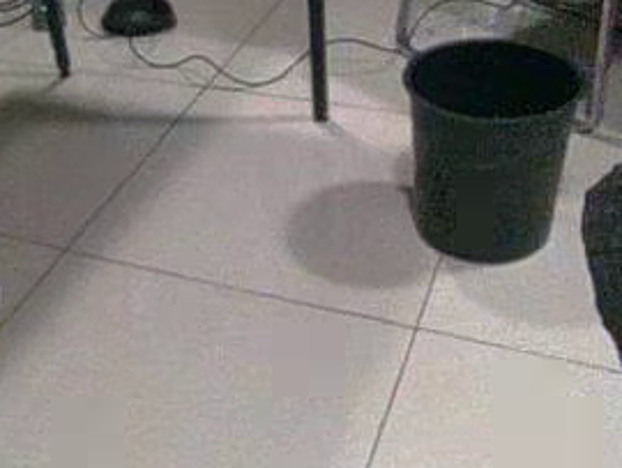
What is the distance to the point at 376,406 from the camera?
116.9cm

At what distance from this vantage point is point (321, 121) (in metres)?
1.674

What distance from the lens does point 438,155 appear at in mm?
1283

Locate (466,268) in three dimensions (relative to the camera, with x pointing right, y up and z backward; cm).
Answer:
(21.1, -4.5, -135.8)

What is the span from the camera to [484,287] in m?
1.326

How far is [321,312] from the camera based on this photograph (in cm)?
129.7

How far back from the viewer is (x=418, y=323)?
4.183 feet

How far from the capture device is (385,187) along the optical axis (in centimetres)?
151.5

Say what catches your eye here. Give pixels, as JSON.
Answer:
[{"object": "bin", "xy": [489, 148]}]

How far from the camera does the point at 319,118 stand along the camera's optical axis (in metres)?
1.680
